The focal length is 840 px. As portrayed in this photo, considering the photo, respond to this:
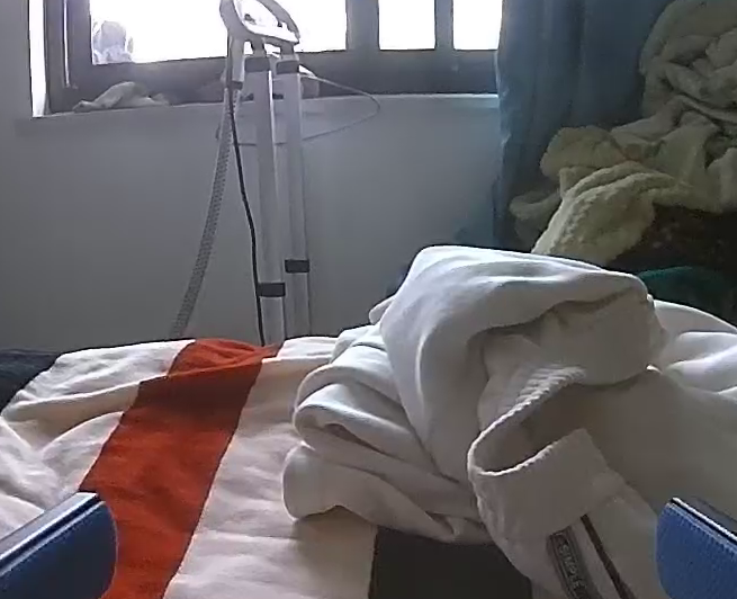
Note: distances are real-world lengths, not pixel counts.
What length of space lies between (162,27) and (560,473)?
1.728 meters

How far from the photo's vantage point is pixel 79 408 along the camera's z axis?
656mm

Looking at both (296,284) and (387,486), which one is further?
(296,284)

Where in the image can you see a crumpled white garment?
(528,408)

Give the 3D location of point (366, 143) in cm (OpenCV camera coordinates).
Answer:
(-0.5, -33.7, 179.9)

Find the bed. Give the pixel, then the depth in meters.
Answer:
(224,532), 0.510 meters

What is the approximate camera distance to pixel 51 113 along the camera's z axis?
1.858m

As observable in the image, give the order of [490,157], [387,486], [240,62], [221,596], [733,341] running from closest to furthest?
[221,596]
[387,486]
[733,341]
[240,62]
[490,157]

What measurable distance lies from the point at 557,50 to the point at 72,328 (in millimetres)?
1235

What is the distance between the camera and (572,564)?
412 mm

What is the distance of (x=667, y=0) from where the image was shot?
5.417ft

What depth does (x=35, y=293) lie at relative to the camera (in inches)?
72.55

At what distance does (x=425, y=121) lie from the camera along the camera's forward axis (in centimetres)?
179.2

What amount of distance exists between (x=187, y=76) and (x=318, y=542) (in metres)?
1.545

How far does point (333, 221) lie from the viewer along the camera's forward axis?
1.813 meters

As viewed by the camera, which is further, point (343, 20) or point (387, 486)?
point (343, 20)

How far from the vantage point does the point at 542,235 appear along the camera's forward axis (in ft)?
5.229

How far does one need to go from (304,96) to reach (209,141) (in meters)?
0.230

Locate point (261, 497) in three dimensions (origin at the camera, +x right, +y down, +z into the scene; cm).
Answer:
(-7.2, 13.3, 55.2)
